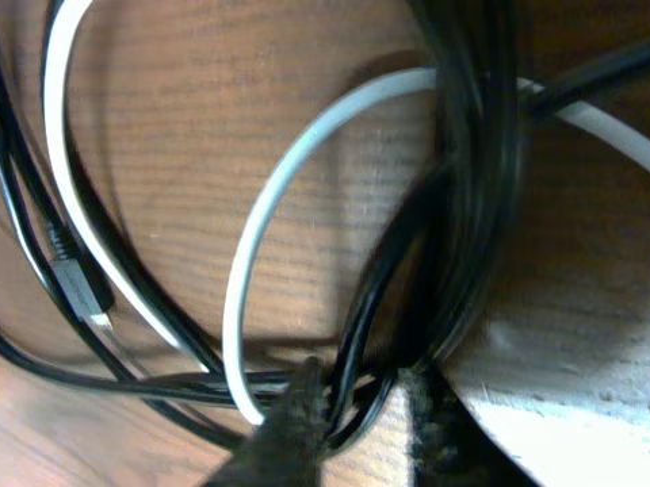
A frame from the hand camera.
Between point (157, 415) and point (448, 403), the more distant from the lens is point (157, 415).
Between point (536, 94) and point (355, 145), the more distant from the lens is point (355, 145).
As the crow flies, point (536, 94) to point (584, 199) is 1.8 cm.
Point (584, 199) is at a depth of 6.3 cm.
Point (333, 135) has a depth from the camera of 8.0 cm.
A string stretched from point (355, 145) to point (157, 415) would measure 14.8 cm.
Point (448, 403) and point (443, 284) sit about 2.1 cm from each other.
